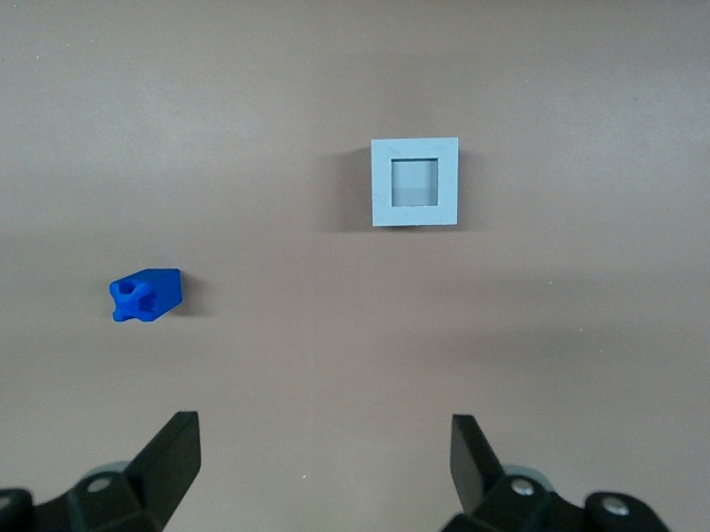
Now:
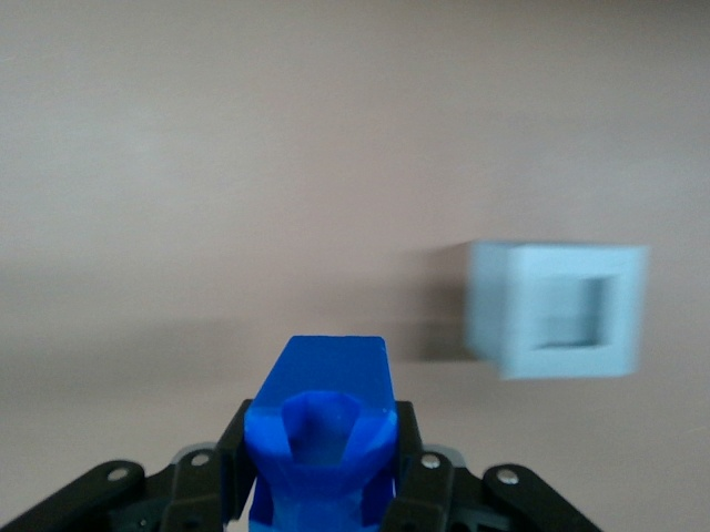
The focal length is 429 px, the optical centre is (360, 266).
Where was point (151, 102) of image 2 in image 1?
[152, 66]
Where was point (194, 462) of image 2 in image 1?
on the gripper
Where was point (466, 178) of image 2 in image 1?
[361, 103]
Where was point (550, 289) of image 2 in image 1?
[400, 169]
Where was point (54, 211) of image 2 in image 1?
[100, 140]
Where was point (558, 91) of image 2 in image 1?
[425, 35]
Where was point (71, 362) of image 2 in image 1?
[118, 236]
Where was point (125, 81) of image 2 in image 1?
[135, 53]
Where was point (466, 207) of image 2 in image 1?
[363, 123]
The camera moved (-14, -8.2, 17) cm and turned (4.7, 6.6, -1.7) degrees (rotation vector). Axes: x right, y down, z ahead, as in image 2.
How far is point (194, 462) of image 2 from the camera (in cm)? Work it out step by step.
Match in image 1: it moves with the camera, so can't triangulate
Estimated depth ≈ 10.4 cm
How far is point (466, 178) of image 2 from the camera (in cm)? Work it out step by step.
Match in image 1: (361, 103)
Lens distortion: small
Corrected for the turn = (361, 103) rotated by (-4.7, -6.6, 1.7) degrees = (316, 141)
Parallax in x = 316 − 466 = -150 px
Pixels from centre = 316 − 360 = -44 px
Depth = (focal length × move right − pixels from centre × move ahead) / parallax = (429 × (-14) − (-44) × 17) / (-150) = (-6006 − (-748)) / (-150) = -5258 / (-150) = 35.1 cm
